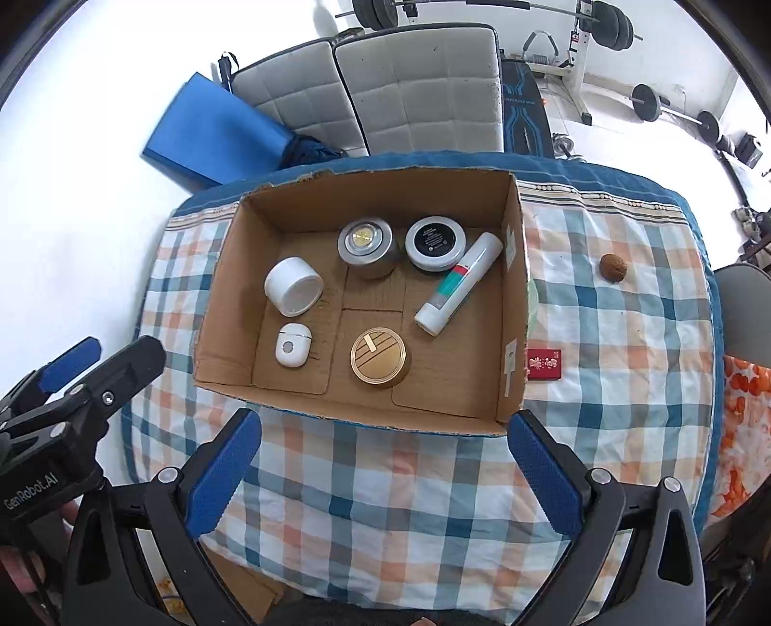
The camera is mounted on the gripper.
What is the Euclidean distance between the walnut seen at (611, 264) and the round compact seen at (434, 242) (inches)?
About 9.0 inches.
To grasp the round compact seen at (434, 242), what opening width is needed (inches)?
About 2.7 inches.
Camera distance of the walnut (inches)?
About 11.1 inches.
